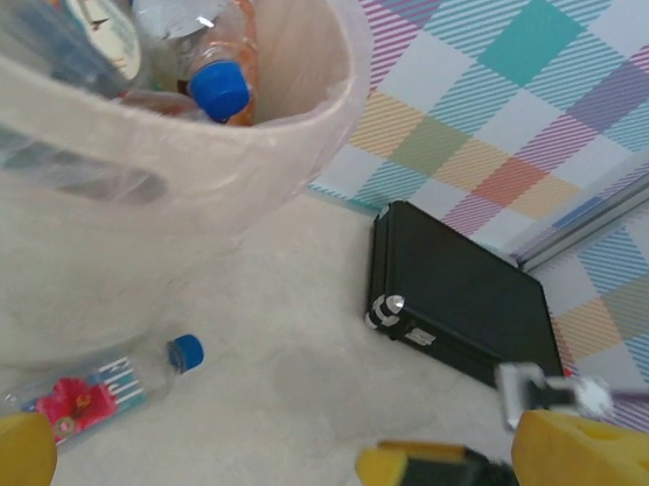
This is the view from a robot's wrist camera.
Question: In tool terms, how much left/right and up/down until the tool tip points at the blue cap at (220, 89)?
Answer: 3.3 centimetres to the left; 4.9 centimetres up.

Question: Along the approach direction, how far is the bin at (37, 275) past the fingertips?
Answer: 14.8 centimetres.

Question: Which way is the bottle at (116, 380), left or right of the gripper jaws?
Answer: Left.

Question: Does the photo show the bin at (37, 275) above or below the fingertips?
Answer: Above.

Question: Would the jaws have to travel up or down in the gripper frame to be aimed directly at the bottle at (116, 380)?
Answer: Down.

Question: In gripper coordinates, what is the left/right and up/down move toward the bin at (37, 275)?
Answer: 12.9 centimetres to the left; 3.9 centimetres down.

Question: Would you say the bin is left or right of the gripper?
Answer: Left.

